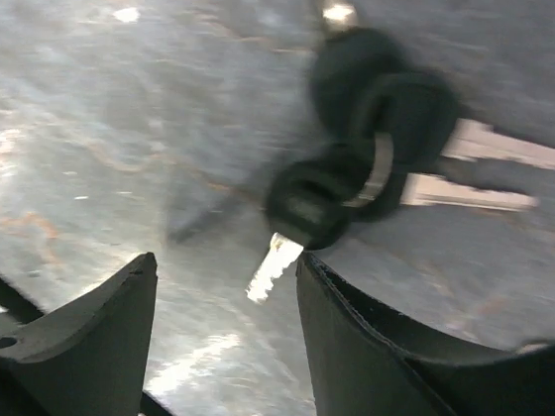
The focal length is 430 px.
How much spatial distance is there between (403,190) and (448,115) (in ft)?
0.079

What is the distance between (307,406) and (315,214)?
10.7 cm

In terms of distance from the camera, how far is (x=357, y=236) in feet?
0.482

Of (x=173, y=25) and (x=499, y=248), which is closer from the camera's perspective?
(x=173, y=25)

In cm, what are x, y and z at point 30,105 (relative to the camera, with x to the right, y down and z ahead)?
(-8.2, -3.4, 13.4)

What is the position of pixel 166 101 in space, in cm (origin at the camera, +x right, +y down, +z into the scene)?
(-3.4, -3.3, 12.9)

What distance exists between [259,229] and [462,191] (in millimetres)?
64

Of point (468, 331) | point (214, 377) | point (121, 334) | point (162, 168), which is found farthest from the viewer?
point (214, 377)

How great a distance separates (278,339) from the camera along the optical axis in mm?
173

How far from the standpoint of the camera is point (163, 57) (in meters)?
0.123

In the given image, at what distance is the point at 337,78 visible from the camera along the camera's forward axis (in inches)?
4.65

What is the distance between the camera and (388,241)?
146 mm

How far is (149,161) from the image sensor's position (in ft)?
0.459

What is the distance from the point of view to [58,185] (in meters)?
0.148

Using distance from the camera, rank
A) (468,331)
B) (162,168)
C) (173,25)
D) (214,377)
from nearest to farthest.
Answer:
(173,25), (162,168), (468,331), (214,377)

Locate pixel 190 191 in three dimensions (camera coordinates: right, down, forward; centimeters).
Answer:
(-3.0, -0.6, 14.4)

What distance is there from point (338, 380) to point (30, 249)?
0.443 feet

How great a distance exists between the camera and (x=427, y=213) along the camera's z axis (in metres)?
0.140

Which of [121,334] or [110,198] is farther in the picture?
[110,198]

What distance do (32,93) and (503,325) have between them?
179 millimetres

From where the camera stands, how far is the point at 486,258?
14.6 cm

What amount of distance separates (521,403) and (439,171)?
99mm

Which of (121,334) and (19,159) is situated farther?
(19,159)
